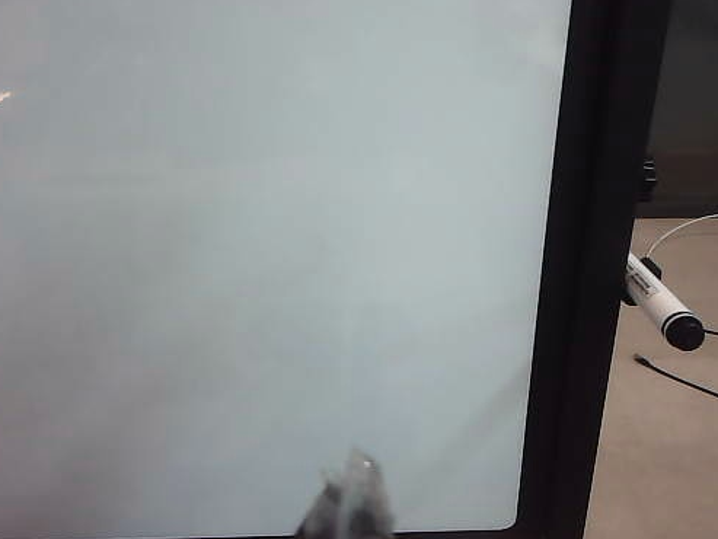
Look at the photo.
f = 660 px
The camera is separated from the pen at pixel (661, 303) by 10.9 inches.
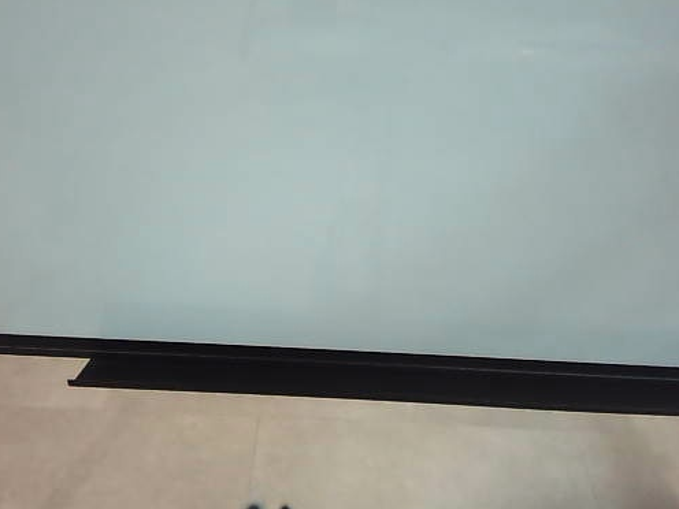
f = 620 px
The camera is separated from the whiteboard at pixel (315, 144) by 21.5 inches.
